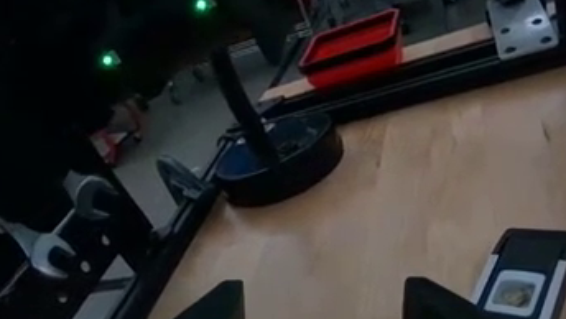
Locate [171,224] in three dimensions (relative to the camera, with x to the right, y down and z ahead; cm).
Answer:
(-10.5, 6.2, 49.9)

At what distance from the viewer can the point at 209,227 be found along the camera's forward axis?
50.0 centimetres

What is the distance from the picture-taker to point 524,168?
38.6cm

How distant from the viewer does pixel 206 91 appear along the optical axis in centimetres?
382.6

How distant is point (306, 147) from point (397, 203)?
11.3 centimetres

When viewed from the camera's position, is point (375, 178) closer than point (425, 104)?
Yes

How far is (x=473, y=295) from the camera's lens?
0.969 feet

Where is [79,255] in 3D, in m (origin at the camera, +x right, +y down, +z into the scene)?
(-0.155, 0.073, 0.399)

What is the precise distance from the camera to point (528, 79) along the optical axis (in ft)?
1.66

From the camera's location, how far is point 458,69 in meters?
0.54

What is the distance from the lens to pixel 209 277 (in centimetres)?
42.8

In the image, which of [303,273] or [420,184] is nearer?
[303,273]

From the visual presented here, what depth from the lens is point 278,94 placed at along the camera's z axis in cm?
70.4

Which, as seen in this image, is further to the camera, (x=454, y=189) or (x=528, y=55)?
(x=528, y=55)

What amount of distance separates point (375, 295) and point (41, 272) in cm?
20.4

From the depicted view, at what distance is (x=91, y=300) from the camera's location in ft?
1.33

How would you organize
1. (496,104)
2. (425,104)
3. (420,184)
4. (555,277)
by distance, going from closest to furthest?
(555,277)
(420,184)
(496,104)
(425,104)

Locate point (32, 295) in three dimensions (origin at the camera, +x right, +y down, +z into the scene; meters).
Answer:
(-0.169, 0.091, 0.350)

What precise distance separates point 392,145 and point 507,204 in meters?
0.15

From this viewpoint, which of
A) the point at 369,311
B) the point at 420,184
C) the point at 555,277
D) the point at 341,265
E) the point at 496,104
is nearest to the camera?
the point at 555,277

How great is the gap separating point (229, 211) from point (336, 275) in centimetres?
17.6

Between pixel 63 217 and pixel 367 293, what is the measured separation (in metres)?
0.22

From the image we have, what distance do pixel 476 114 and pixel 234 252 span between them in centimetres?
25.0
